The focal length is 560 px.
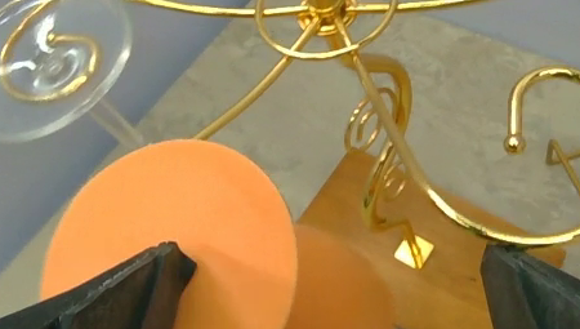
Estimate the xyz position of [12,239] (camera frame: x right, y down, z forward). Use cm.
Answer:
(-29.7, 8.0, 63.1)

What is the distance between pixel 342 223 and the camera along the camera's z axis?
1.643 feet

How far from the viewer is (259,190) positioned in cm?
15.3

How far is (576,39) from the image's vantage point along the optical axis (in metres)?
0.503

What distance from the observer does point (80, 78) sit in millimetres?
197

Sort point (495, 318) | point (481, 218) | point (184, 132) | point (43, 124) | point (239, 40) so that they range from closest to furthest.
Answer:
point (495, 318) < point (43, 124) < point (481, 218) < point (184, 132) < point (239, 40)

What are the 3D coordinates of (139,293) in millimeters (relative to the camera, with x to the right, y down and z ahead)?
(-31, 27, 122)

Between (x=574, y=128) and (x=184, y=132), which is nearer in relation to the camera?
(x=574, y=128)

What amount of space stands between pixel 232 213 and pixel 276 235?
1.4 cm

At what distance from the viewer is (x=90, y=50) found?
200mm

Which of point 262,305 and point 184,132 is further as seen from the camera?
point 184,132

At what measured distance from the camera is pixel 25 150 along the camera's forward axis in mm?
600

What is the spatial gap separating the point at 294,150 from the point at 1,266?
0.343 meters

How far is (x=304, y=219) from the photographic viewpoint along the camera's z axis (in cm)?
51.5

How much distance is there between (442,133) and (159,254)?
1.449 ft

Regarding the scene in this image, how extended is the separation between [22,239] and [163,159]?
54.5 cm

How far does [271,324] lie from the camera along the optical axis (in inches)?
5.45

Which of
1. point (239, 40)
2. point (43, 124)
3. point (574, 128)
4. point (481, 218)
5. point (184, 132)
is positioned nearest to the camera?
point (43, 124)

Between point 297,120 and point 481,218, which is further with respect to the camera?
point 297,120

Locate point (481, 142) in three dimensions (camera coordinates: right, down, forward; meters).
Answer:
(0.183, -0.021, 0.519)

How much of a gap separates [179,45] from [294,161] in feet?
0.736

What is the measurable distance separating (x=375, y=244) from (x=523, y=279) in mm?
370

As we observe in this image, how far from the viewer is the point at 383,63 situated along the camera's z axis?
0.268m
